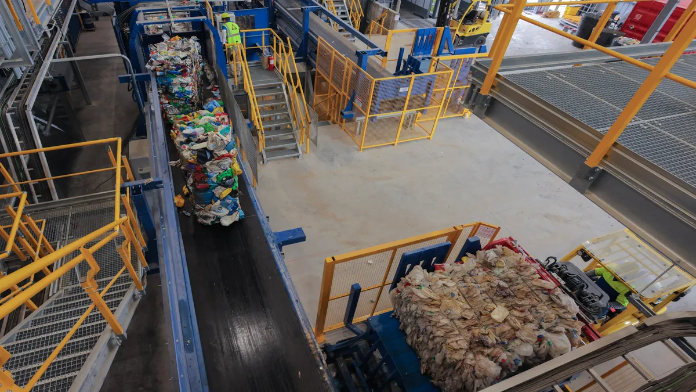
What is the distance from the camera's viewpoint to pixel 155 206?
14.9ft

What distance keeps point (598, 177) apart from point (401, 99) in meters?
7.15

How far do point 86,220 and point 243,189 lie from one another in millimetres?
2405

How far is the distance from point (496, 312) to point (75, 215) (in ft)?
19.7

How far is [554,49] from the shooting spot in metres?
17.2

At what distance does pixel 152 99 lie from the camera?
272 inches

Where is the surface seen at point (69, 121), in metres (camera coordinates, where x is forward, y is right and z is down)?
(9.02, -7.36, -1.96)

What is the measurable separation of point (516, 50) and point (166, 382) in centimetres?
1797

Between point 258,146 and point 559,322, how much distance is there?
735cm

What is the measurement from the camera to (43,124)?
7723 millimetres

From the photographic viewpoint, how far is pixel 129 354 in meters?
5.28

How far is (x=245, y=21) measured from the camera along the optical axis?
12.1 m

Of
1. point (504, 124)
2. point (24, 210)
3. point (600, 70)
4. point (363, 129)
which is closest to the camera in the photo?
point (504, 124)

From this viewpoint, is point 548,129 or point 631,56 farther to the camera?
point 631,56

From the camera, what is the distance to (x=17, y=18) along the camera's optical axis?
19.3 feet

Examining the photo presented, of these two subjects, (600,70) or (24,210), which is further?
(24,210)

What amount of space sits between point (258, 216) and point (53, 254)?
148 inches

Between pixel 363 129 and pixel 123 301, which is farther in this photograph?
pixel 363 129

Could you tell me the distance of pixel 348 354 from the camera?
524 cm

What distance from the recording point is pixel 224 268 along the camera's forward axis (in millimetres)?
5113

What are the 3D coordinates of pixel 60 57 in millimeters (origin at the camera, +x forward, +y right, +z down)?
(10289, -8673, -4183)

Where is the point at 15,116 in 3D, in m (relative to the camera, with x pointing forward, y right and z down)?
(5.89, -5.74, -1.37)

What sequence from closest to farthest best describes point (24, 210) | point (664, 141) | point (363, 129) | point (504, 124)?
1. point (664, 141)
2. point (504, 124)
3. point (24, 210)
4. point (363, 129)
